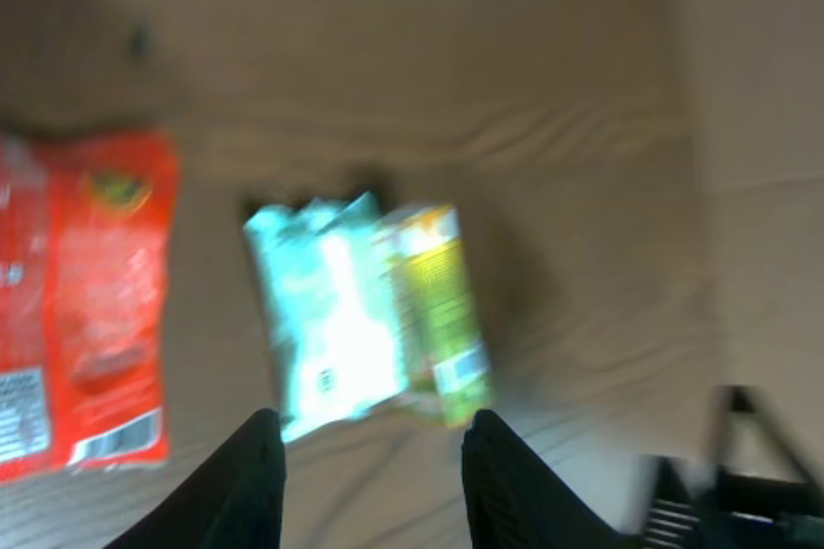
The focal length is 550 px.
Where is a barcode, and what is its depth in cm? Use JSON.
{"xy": [133, 437], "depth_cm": 23.9}
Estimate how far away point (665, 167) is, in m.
0.691
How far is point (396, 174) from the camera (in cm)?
39.2
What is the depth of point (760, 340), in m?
0.729
